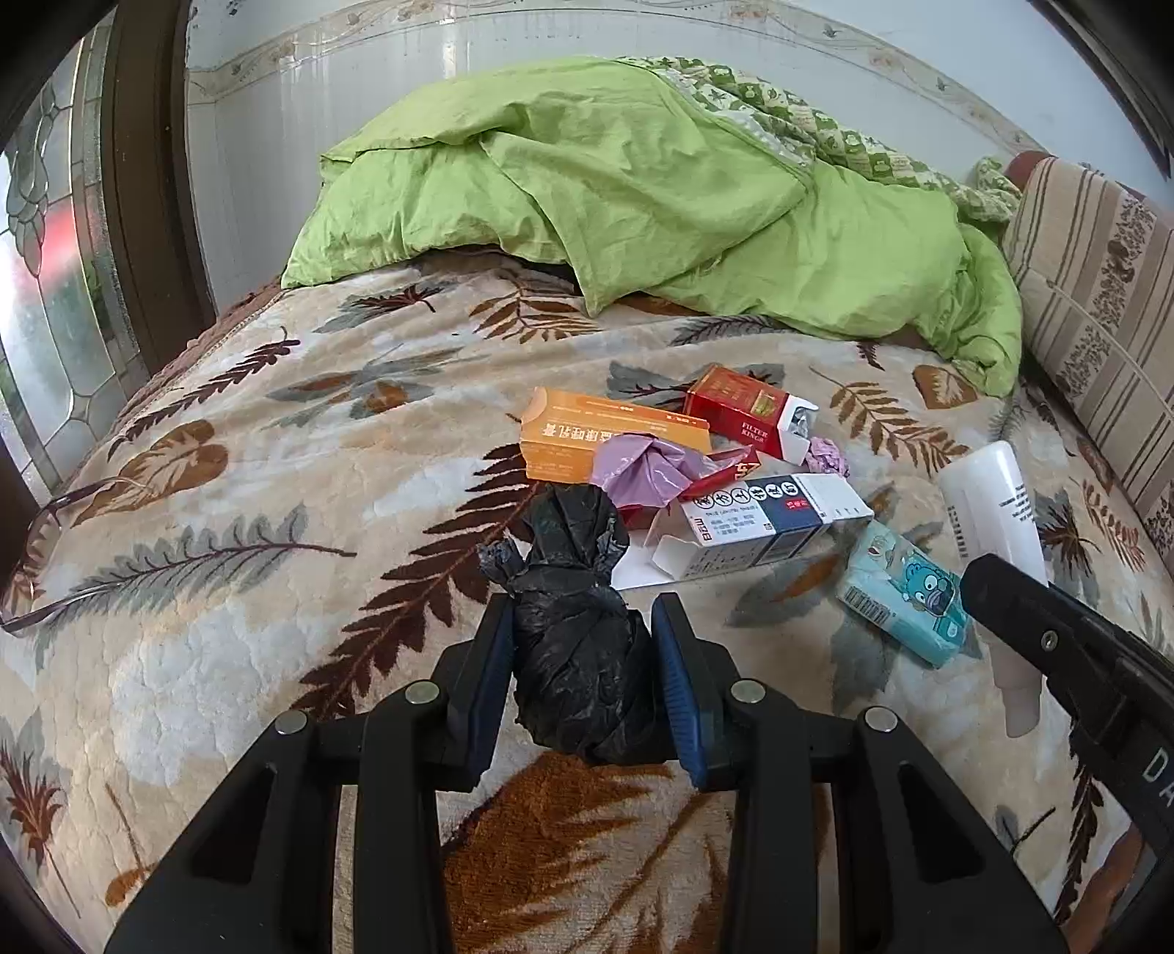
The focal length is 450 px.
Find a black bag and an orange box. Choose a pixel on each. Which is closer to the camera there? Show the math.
Black bag: pixel (585, 660), depth ≈ 9.6 cm
Orange box: pixel (564, 425), depth ≈ 24.2 cm
Depths: 9.6 < 24.2
Closer: black bag
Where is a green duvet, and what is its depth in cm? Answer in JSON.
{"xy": [695, 183], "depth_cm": 40.3}
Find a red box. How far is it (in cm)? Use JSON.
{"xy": [743, 409], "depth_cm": 28.3}
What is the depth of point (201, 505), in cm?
20.8
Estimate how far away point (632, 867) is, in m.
0.11
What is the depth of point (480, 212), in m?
0.39
